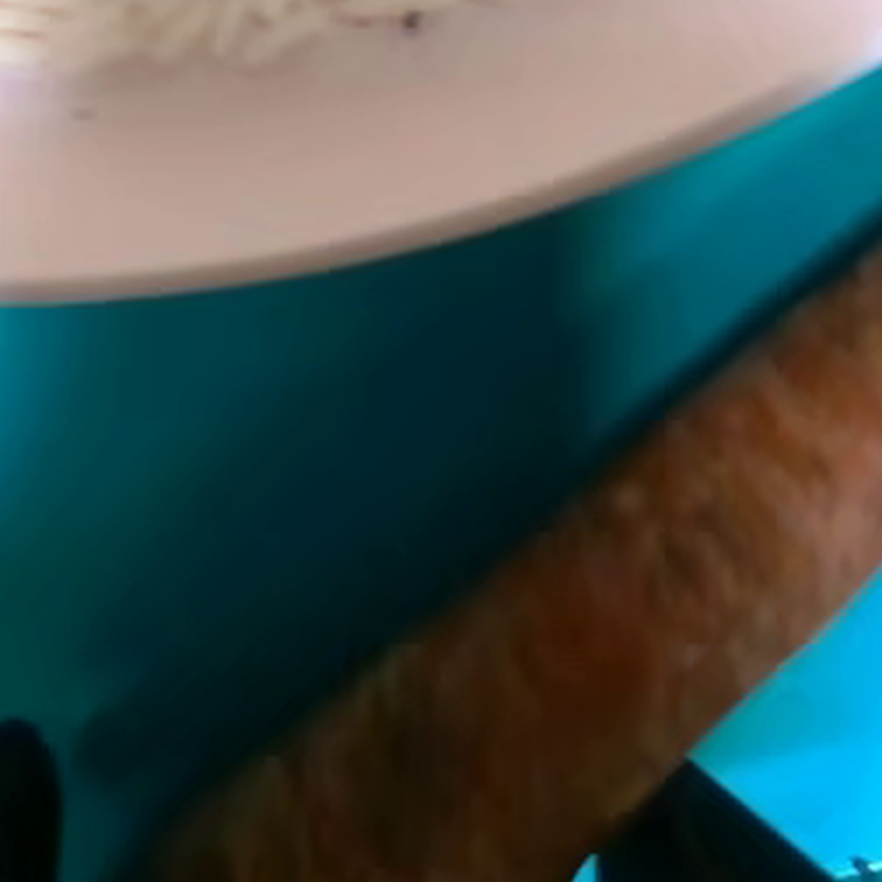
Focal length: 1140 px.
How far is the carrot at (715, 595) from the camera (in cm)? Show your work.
True size ~ 1.8 cm
Edge pixels: (610, 469), (774, 665)
Size in pixels = sqrt((774 - 610)**2 + (665 - 469)**2) = 256 px
Depth = focal length * true size / size in pixels = 1140 * 1.8 / 256 = 8.0 cm
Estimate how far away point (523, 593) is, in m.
0.08
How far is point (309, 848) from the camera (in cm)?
8.1
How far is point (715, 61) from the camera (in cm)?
6.2
